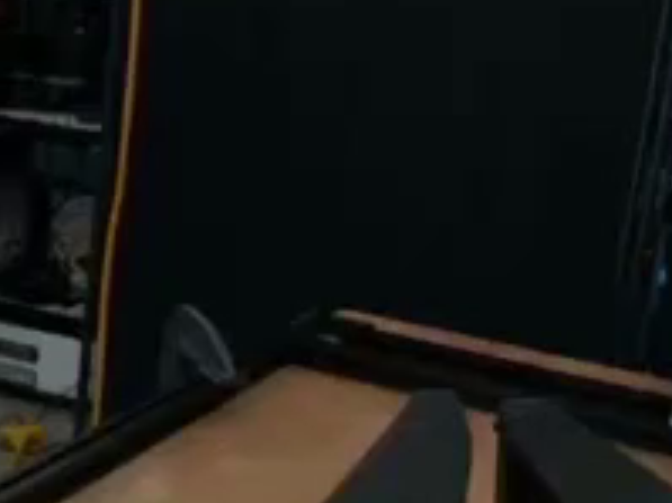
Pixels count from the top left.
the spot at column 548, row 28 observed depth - 1.48 m.
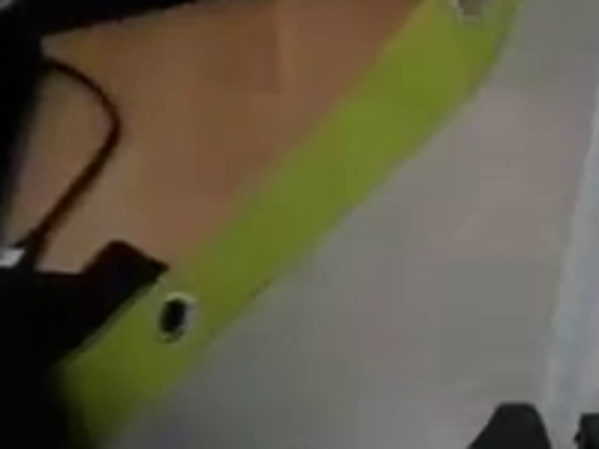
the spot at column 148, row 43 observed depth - 0.56 m.
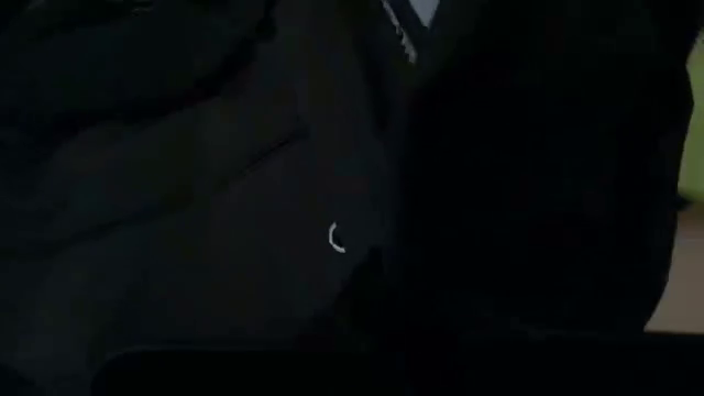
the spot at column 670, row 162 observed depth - 0.15 m.
